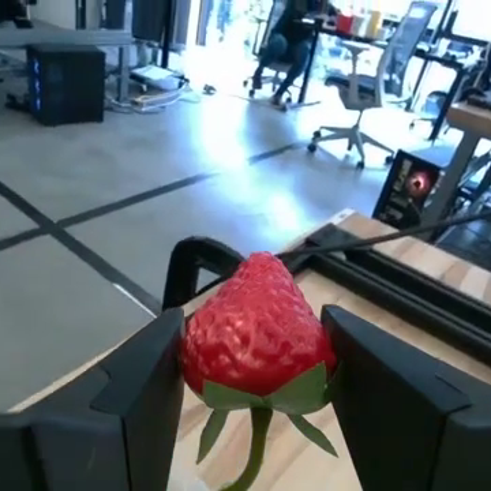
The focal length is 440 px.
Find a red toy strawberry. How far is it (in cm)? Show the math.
Position in the image: (258, 360)
Endpoints: (187, 382), (335, 356)
Span in pixels = √((335 - 187)² + (382 - 356)²) = 150 px
Actual span ≈ 3.0 cm
Distance from the camera = focal length · actual span / span in pixels = 440 · 3.0 / 150 = 8.8 cm
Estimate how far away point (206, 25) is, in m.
4.808
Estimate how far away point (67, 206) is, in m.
2.221
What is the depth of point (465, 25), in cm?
345.3
